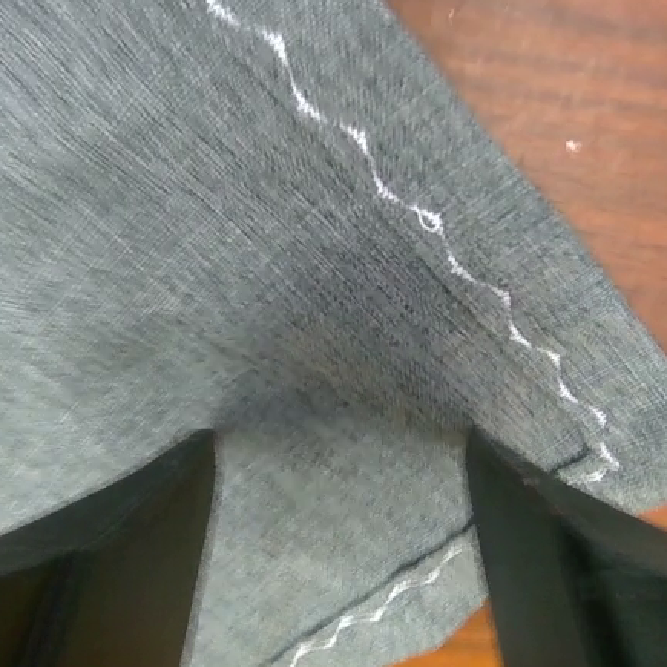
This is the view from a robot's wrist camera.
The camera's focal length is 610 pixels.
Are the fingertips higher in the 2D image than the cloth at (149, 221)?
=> No.
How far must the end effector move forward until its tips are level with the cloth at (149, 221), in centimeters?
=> Something like 2.9 centimeters.
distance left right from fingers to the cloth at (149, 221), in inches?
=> About 1.7 inches left.
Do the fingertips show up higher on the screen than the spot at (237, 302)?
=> No.
